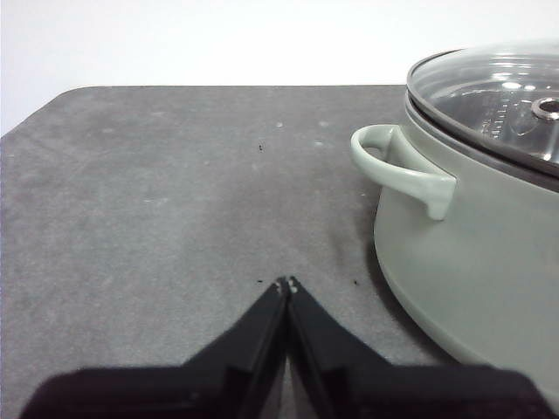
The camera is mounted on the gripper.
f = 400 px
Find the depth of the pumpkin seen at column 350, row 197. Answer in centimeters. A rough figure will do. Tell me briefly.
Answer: No pumpkin in view, so I can't say.
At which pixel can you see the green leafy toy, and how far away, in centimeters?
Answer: I can't spot any green leafy toy.
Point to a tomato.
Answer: This image doesn't seem to have a tomato in it.
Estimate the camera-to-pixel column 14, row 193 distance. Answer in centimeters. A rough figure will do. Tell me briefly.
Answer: Pixel column 14, row 193 lies at roughly 40 cm from the camera.
